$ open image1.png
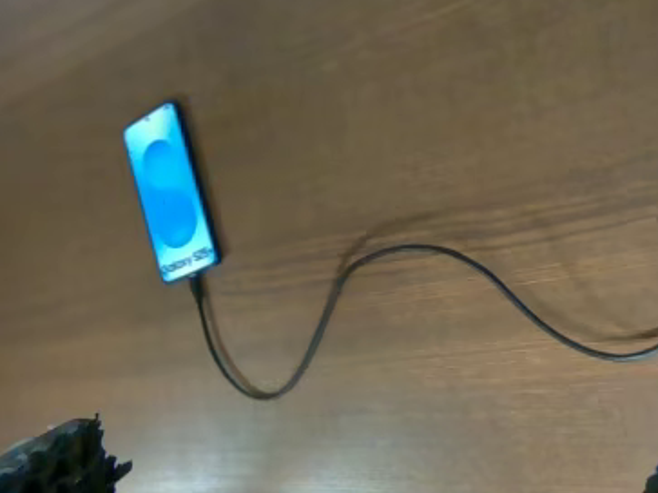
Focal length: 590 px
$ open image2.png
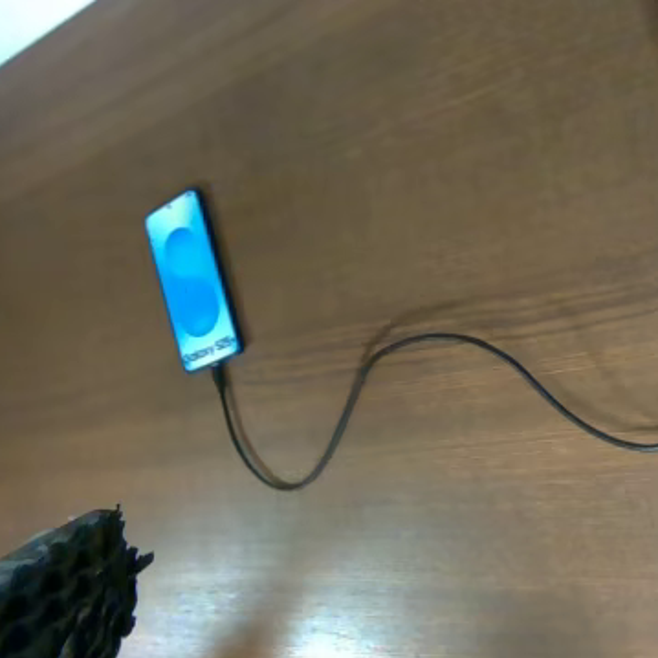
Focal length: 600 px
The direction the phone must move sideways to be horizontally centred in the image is right.
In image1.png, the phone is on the left.
